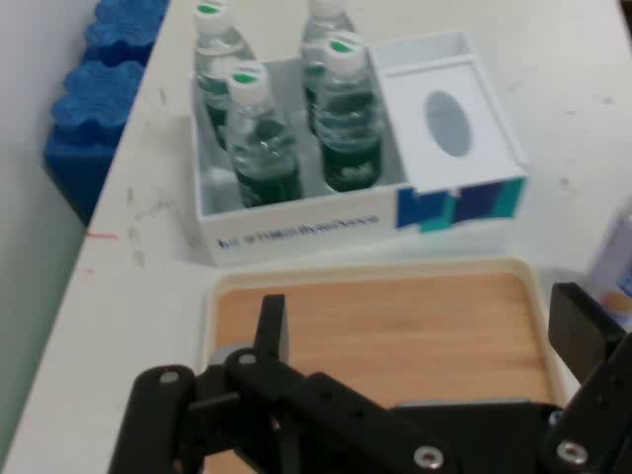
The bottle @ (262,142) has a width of 0.052 metres.
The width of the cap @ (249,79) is 0.030 metres.
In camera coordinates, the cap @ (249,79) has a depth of 0.449 metres.
